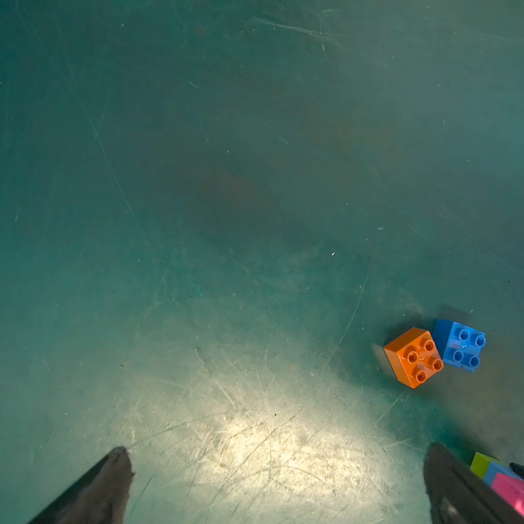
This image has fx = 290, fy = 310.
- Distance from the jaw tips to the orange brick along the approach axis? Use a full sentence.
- Moving straight along its axis, the tool tip reaches the level of the orange brick after 10.9 centimeters.
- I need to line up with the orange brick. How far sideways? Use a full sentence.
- Compared with the fingertips, the orange brick sits off to the side by 10.0 centimeters right.
